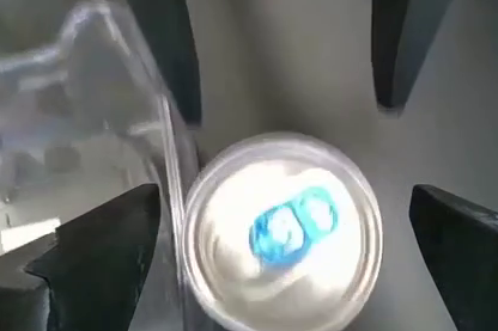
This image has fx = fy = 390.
i need the depth for the can @ (x=279, y=236)
Measure in centimeters. Leave out the unit.

10.1

In the gripper's own frame, where vertically is the can @ (x=279, y=236) compared with the gripper's line of pointing? Measure in centimeters. Leave out the unit. Count down as positive.

+0.4

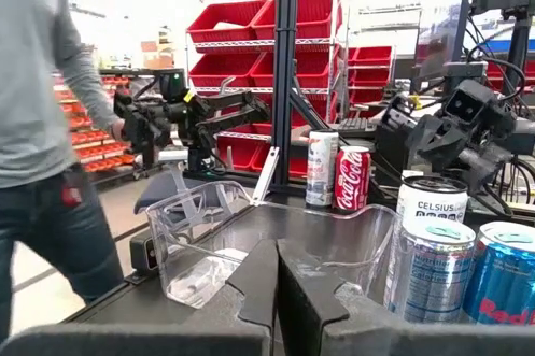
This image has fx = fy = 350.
i need the depth for the blue Red Bull can @ (x=515, y=271)
Measure in centimeters. Leave out the unit.

24.7

In the gripper's own frame, where vertically is the blue Red Bull can @ (x=515, y=271) compared with the gripper's line of pointing? Measure in centimeters. Leave out the unit. Positive means down.

+8.2

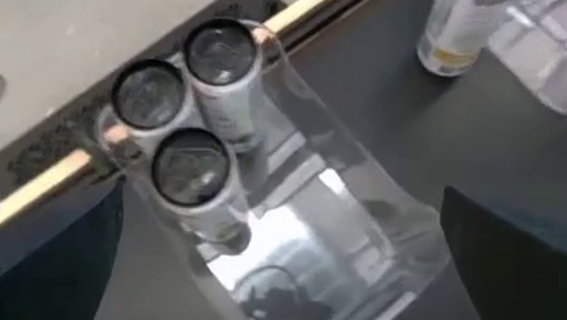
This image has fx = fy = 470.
i need the depth for the silver can @ (x=466, y=0)
Measure in centimeters. Leave out the unit.

35.7

In the gripper's own frame, where vertically is the silver can @ (x=466, y=0) compared with the gripper's line of pointing? Measure in centimeters. Leave out the unit. Count down as positive.

-2.5

